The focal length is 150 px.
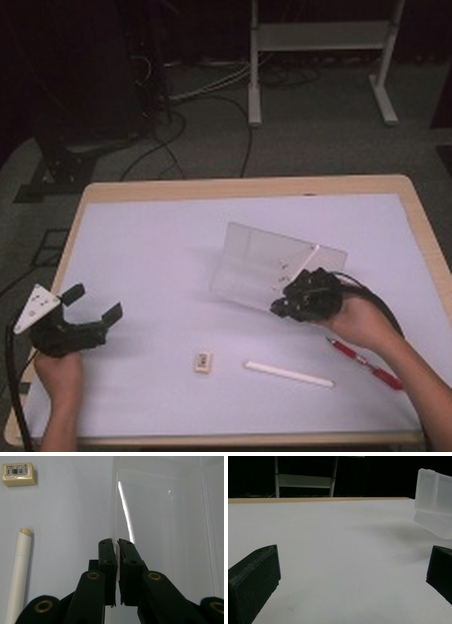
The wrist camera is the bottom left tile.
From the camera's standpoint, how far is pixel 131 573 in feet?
0.246

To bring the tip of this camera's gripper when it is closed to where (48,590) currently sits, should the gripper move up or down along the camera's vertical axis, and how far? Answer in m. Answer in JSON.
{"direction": "down", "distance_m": 0.044}

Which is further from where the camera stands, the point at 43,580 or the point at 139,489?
the point at 139,489

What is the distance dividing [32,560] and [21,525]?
0.134 ft

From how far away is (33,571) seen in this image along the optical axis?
0.483ft

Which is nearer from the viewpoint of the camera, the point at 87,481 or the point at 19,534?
the point at 19,534

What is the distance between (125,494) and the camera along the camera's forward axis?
17.9cm

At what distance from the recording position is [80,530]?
0.168 metres

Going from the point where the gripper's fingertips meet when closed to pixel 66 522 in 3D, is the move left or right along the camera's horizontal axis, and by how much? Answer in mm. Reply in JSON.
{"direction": "left", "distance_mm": 51}

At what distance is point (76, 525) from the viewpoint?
0.169m

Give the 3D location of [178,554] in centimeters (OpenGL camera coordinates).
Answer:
(7.2, -1.6, -17.4)

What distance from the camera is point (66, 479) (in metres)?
0.182

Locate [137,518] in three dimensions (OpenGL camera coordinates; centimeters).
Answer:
(2.9, 2.4, -17.8)

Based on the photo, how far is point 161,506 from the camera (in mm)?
188

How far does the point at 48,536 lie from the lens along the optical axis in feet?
0.523

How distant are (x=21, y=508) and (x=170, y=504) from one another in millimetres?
174

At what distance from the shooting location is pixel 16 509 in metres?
0.161

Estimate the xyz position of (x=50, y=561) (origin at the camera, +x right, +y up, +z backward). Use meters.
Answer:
(-0.063, -0.023, -0.153)

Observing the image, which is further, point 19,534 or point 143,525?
point 143,525

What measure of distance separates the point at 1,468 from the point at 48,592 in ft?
0.477

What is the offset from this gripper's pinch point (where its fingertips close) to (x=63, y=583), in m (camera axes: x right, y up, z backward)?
(-0.048, -0.038, -0.036)

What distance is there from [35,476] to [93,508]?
0.268 ft

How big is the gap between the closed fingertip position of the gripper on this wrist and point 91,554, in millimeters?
54

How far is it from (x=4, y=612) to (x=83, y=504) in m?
0.136

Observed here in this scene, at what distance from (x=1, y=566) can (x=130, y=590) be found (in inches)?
5.41
